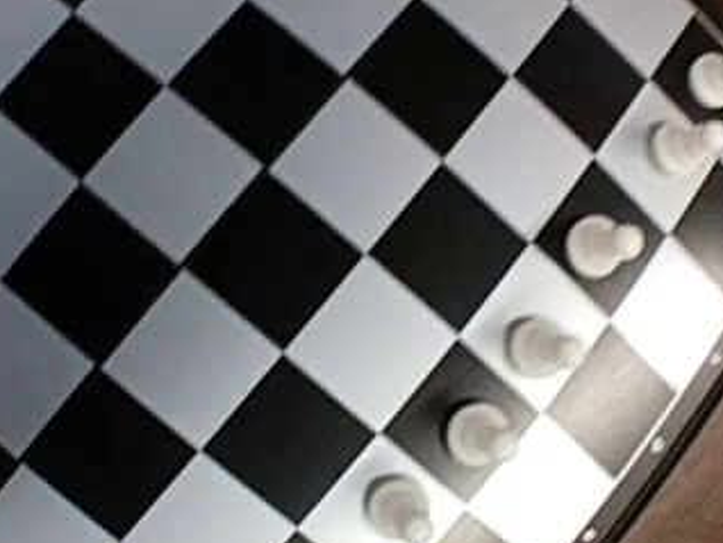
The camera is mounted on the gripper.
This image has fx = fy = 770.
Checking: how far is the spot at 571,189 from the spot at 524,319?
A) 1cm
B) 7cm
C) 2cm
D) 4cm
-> D
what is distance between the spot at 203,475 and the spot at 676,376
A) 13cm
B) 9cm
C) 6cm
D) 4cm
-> A
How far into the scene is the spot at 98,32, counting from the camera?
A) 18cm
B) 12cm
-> A
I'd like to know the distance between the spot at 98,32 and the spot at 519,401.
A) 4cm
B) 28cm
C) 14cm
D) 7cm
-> C
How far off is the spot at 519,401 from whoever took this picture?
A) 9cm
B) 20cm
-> B
